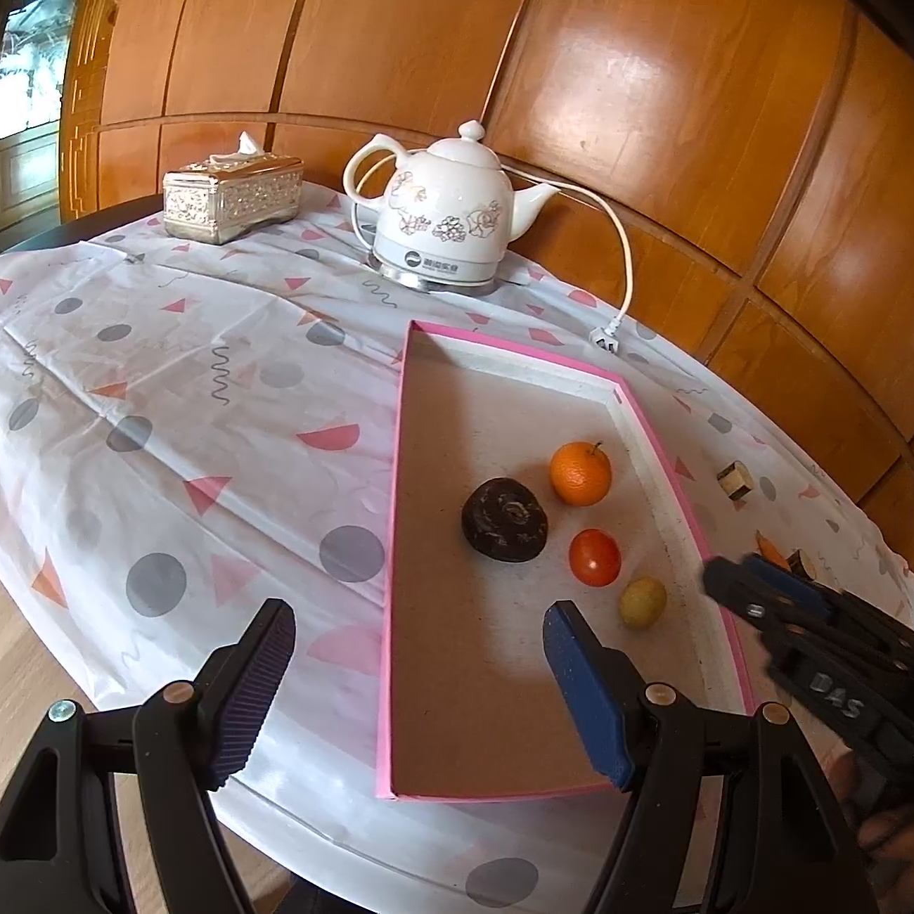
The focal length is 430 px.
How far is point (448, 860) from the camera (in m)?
0.12
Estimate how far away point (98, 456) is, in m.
0.20
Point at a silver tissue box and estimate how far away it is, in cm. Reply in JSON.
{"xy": [232, 194], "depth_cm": 39.4}
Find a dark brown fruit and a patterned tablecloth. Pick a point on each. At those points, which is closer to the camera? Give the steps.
Dark brown fruit: at (504, 519), depth ~ 20.4 cm
Patterned tablecloth: at (176, 394), depth ~ 24.2 cm
Depths: 20.4 < 24.2
Closer: dark brown fruit
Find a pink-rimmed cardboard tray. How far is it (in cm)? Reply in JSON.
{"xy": [397, 493], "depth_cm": 19.2}
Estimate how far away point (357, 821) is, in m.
0.13
